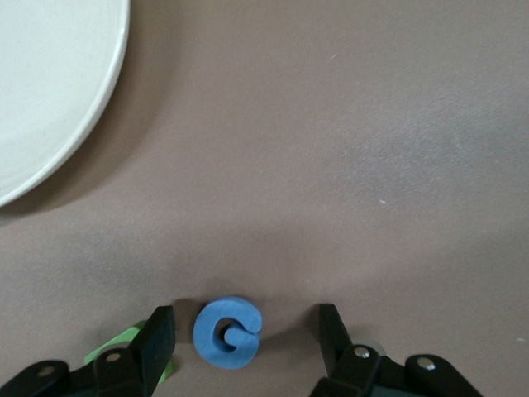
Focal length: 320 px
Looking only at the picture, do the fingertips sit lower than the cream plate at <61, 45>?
Yes.
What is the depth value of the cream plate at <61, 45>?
16 cm.
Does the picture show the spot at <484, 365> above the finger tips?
No.
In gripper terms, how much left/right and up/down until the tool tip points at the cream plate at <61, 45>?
9 cm left; 14 cm up.
